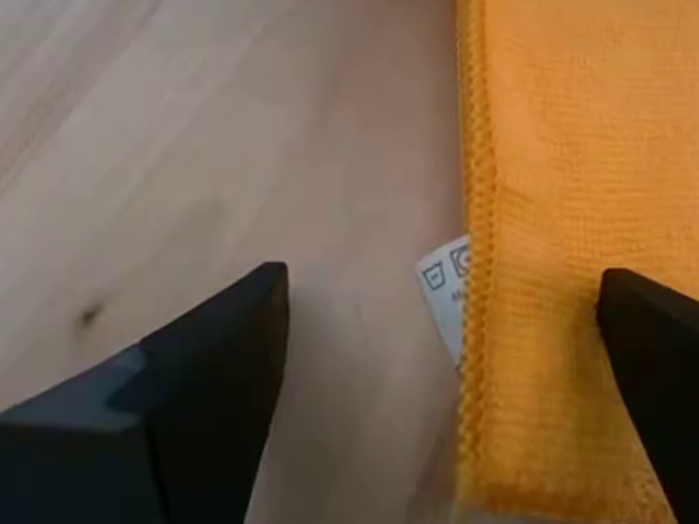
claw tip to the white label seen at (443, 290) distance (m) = 0.004
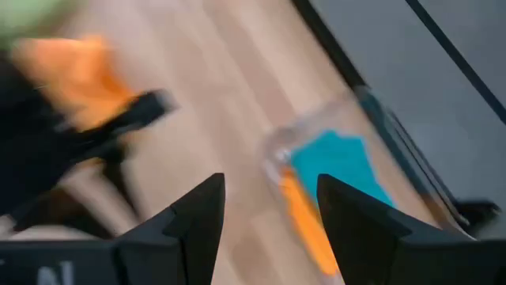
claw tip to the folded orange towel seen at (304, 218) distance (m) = 0.244
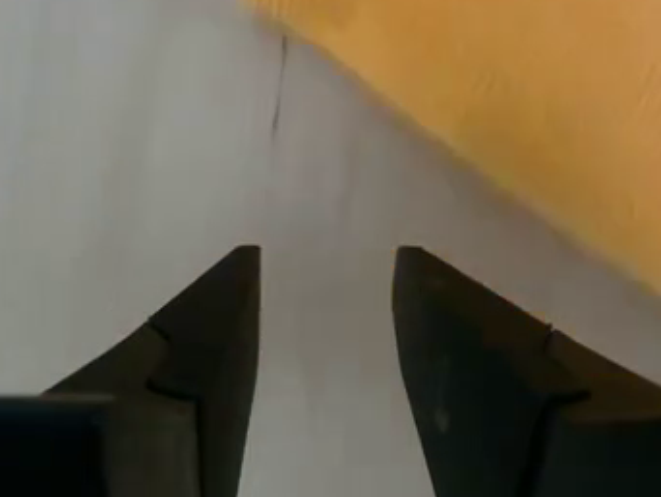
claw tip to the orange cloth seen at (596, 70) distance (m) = 0.066
